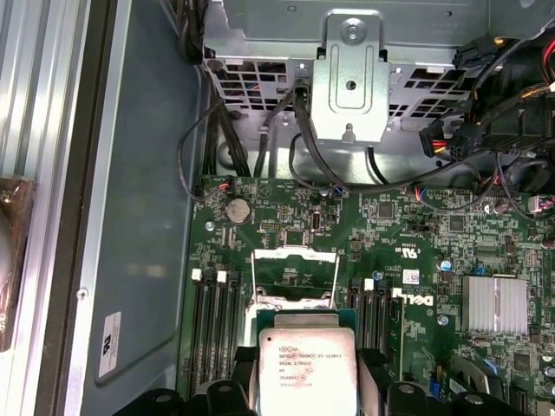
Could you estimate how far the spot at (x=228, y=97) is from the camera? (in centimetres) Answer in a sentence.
From the viewpoint of this photo, the spot at (x=228, y=97) is 28.4 centimetres away.
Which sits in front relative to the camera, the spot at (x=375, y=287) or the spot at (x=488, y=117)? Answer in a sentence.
In the depth comparison of the spot at (x=375, y=287) and the spot at (x=488, y=117), the closer one is the spot at (x=488, y=117).
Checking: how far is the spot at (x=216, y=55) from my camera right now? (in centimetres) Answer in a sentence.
In this image, the depth of the spot at (x=216, y=55) is roughly 22.5 centimetres.
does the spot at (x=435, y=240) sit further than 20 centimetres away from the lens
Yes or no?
yes
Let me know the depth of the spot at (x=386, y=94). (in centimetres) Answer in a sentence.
In camera coordinates, the spot at (x=386, y=94) has a depth of 21.3 centimetres.
